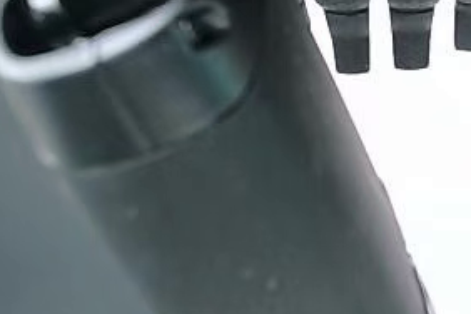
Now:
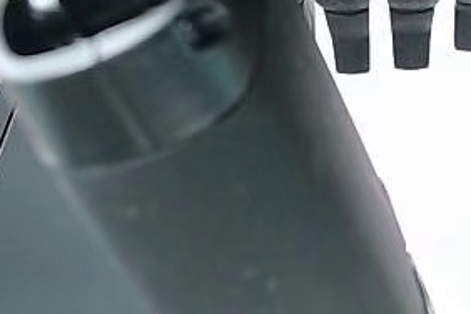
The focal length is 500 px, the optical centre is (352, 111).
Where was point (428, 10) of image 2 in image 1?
on the gripper
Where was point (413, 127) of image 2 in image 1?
[356, 115]
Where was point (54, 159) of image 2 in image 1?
on the gripper
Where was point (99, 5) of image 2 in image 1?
on the gripper
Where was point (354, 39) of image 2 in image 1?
on the gripper
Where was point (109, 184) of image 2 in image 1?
on the gripper
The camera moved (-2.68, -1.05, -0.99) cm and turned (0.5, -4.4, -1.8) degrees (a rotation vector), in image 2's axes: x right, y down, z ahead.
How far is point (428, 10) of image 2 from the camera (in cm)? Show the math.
Same point in image 1: it moves with the camera, so can't triangulate
Estimated depth ≈ 15.7 cm
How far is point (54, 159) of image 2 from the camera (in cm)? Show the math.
Same point in image 1: it moves with the camera, so can't triangulate
Estimated depth ≈ 5.4 cm
